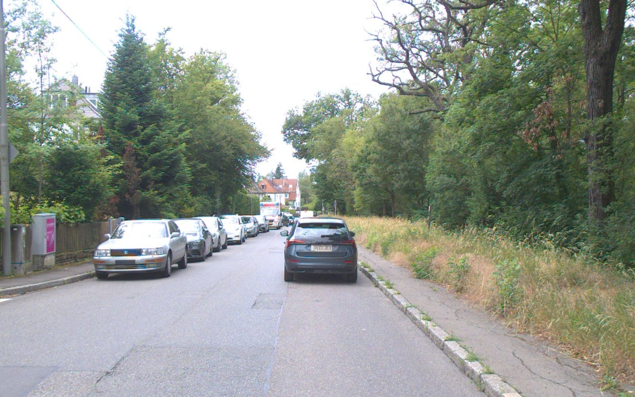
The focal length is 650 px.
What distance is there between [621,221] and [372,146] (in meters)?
25.5

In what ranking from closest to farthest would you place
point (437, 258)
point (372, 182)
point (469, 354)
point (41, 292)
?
1. point (469, 354)
2. point (41, 292)
3. point (437, 258)
4. point (372, 182)

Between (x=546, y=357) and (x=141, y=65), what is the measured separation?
27.6 metres

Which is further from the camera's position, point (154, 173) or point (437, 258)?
point (154, 173)

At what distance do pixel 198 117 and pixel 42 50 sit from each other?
77.7ft

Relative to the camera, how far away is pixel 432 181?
1469 inches

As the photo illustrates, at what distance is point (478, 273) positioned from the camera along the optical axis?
465 inches

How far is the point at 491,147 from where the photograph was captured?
2246 cm

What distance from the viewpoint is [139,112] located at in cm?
3101

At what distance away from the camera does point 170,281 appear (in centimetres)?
1510

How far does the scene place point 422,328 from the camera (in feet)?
29.9

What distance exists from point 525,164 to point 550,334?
17384mm

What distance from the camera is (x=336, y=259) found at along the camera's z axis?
1413cm

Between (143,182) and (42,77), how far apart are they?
1065 cm

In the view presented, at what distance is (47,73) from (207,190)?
2879 centimetres

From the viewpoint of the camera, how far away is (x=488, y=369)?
6071 millimetres

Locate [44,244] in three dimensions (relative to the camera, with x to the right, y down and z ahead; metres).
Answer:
(-6.91, 1.11, 16.42)

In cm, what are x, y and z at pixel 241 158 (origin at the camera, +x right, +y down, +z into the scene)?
(-564, -281, 4816)

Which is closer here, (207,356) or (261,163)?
(207,356)

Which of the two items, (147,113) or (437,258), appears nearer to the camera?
(437,258)

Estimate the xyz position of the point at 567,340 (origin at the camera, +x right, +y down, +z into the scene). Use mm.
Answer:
(2724, 1467, 7054)

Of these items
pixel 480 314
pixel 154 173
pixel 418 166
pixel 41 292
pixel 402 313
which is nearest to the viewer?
pixel 480 314

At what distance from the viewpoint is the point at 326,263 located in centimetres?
1407
